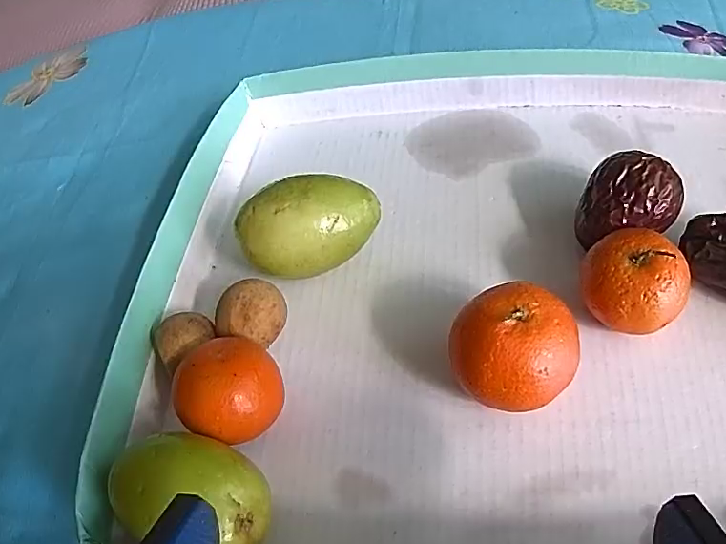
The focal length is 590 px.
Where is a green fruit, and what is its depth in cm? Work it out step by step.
Pixel: (304, 225)
Endpoints: (245, 254), (372, 191)
Apparent size = √((372 - 245)² + (254 - 191)²) = 142 px
True size ≈ 5.0 cm
Depth = focal length · true size / apparent size = 590 · 5.0 / 142 = 20.8 cm
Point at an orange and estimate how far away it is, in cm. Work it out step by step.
Pixel: (517, 333)
Endpoints: (449, 346), (578, 346)
Apparent size = 578 - 449 = 129 px
True size ≈ 3.7 cm
Depth = focal length · true size / apparent size = 590 · 3.7 / 129 = 16.9 cm
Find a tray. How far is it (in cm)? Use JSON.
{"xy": [400, 484], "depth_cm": 17.4}
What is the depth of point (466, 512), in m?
0.167
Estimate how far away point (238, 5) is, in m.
0.383
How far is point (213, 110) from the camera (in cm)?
30.4
